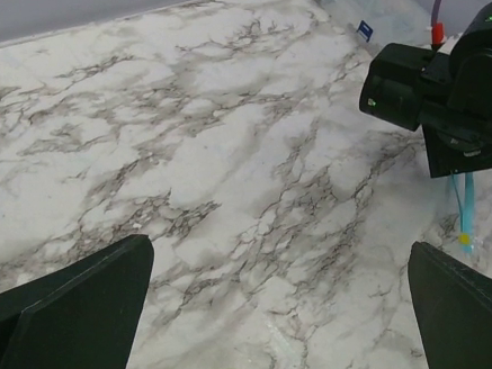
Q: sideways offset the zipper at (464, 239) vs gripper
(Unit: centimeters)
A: right 21
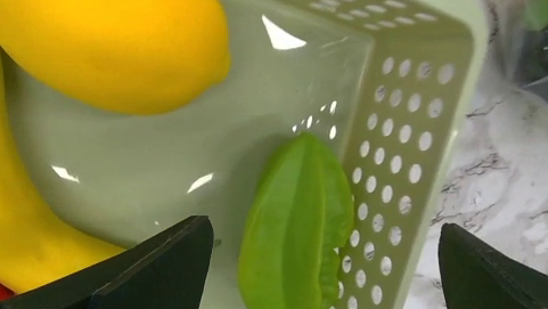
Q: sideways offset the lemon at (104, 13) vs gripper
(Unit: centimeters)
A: left 7
